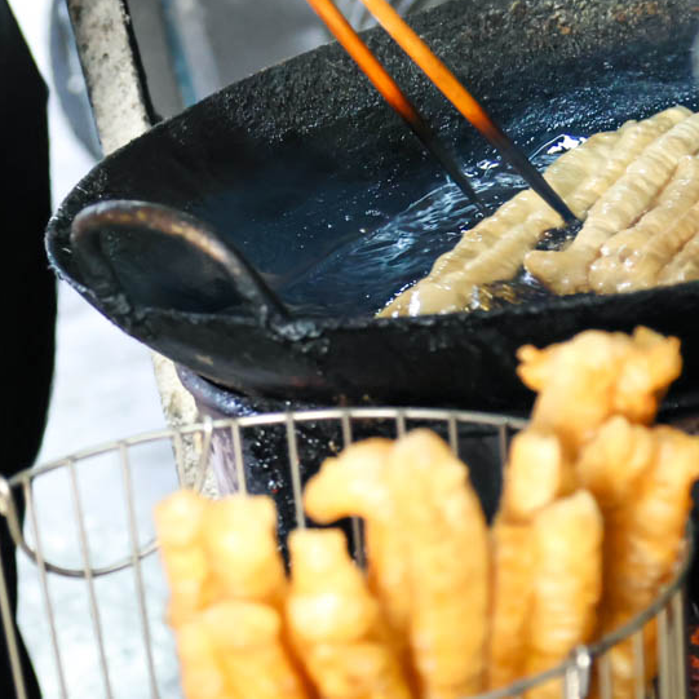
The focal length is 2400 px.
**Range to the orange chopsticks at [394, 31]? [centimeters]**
Its depth is about 154.5 cm.

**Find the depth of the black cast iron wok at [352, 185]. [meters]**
About 1.721 m from the camera.

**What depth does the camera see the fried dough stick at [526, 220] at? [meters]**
1.588 m from the camera.

